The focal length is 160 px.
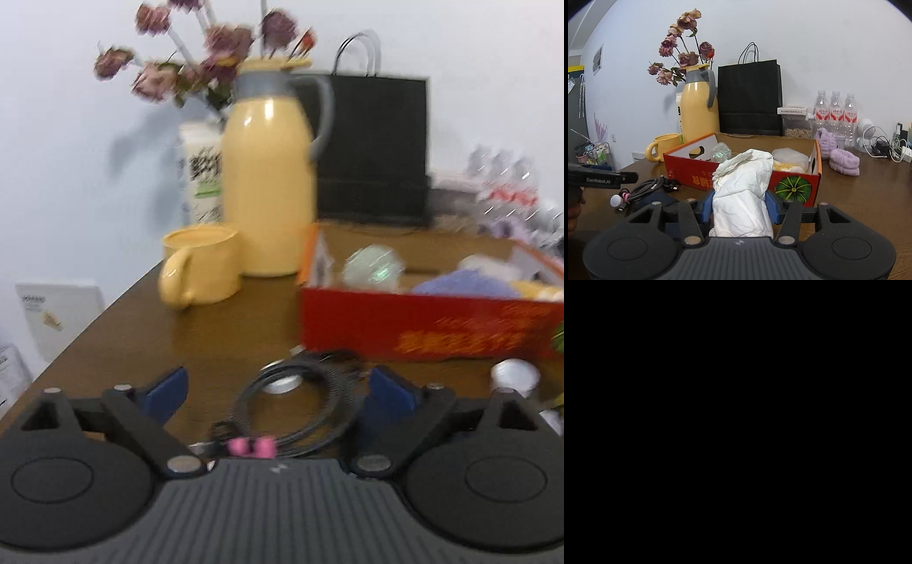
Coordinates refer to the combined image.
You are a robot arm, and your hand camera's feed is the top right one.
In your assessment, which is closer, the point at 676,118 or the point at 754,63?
the point at 754,63

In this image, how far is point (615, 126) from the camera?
119.9 cm

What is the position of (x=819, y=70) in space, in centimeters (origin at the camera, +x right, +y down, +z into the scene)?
(32.3, -34.8, 52.7)

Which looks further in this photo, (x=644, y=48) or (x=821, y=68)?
(x=644, y=48)

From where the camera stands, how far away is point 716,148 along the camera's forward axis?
1.454 feet

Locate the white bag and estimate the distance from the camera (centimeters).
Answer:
[744,194], 10.9 centimeters

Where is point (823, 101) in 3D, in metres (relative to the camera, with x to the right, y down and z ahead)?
(0.326, -0.210, 0.547)

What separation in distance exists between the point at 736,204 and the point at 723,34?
80.2 cm

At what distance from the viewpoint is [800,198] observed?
9.23 inches

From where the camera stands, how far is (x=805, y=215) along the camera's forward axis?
0.085 meters

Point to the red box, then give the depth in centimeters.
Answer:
(693,173), 31.1 centimeters

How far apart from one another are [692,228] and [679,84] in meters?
0.899

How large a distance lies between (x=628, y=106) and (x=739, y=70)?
101.9 centimetres

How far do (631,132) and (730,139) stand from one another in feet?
3.527

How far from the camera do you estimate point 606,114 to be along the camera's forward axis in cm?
122.1

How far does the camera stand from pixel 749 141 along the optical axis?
0.485 m

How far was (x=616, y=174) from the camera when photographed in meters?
0.160

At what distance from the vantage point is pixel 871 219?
0.186 m

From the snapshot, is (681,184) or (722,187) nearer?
(722,187)
